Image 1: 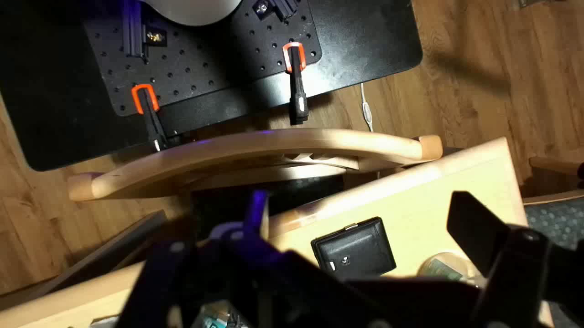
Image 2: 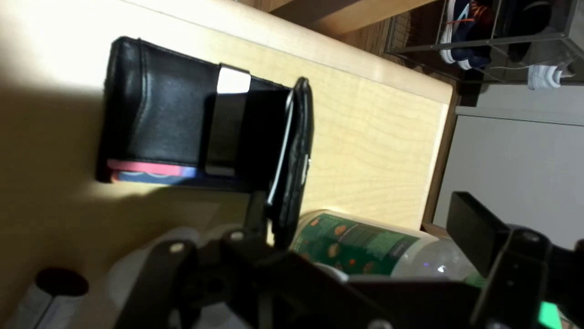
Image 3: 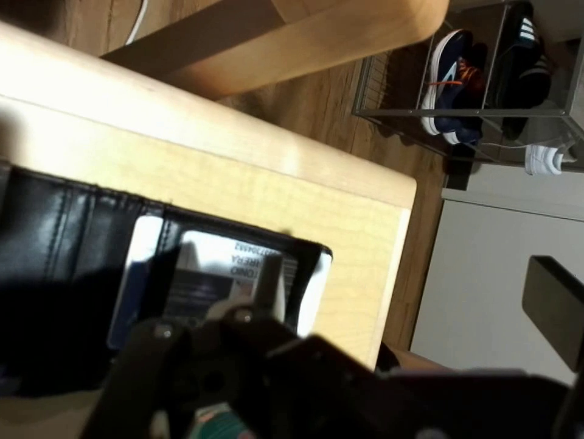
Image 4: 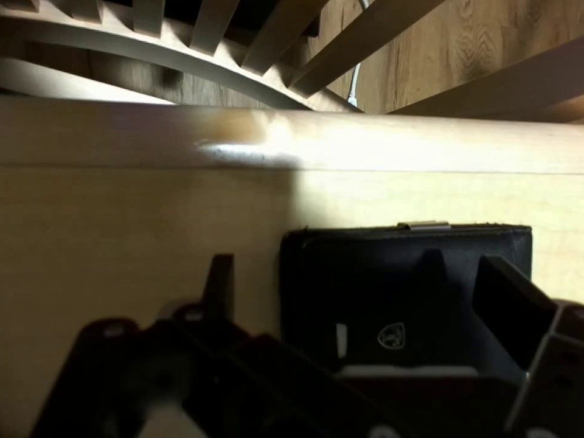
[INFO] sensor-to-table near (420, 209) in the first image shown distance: 54.1 cm
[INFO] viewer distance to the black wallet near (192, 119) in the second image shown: 19.6 cm
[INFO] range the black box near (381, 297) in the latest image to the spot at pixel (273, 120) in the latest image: 8.5 cm
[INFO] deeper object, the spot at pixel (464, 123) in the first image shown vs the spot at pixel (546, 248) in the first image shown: The spot at pixel (464, 123) in the first image shown
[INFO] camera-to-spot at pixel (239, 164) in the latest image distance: 17.7 cm
